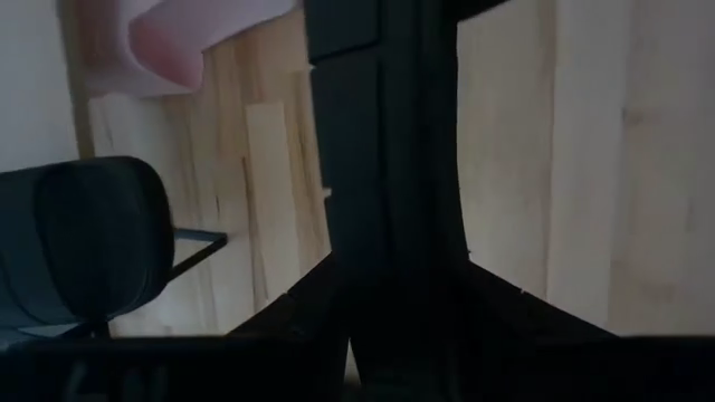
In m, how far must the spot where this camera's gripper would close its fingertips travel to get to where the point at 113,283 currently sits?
0.192

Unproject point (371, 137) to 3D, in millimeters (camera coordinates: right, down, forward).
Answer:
(2, -14, 77)

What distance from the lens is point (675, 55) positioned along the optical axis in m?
0.250

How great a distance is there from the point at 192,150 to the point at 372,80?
13.66 inches

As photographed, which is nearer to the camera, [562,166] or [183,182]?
[562,166]

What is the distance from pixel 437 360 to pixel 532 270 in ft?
0.832

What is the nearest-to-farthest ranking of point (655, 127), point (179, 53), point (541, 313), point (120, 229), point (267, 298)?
point (541, 313)
point (120, 229)
point (655, 127)
point (179, 53)
point (267, 298)

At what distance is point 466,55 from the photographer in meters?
0.286

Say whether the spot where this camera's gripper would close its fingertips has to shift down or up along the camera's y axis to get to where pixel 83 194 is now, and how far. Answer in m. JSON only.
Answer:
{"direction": "up", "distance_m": 0.025}

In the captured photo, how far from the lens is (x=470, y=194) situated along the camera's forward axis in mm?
306

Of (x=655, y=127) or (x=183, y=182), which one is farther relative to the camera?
(x=183, y=182)

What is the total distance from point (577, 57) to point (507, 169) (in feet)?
0.309

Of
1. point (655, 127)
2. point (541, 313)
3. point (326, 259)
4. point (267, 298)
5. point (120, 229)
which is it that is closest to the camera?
point (541, 313)

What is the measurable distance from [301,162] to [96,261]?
180 millimetres

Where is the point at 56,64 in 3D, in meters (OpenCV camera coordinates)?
(-0.188, -0.087, 0.222)

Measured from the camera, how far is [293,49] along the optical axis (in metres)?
0.324

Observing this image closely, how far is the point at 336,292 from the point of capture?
7.7 cm

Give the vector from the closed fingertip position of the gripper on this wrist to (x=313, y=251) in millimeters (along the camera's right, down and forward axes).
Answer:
(-56, 27, 247)

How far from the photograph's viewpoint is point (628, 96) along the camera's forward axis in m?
0.262

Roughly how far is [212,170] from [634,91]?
0.370 m

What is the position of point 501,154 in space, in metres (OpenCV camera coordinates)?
(0.114, -0.041, 0.293)

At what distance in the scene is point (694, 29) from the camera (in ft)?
0.803

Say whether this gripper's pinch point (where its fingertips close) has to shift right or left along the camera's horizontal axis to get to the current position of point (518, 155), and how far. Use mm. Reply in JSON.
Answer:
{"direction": "right", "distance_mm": 117}

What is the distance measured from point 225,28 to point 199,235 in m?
0.209

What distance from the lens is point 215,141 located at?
0.363m

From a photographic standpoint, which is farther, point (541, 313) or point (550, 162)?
point (550, 162)

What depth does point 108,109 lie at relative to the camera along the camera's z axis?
1.288 feet
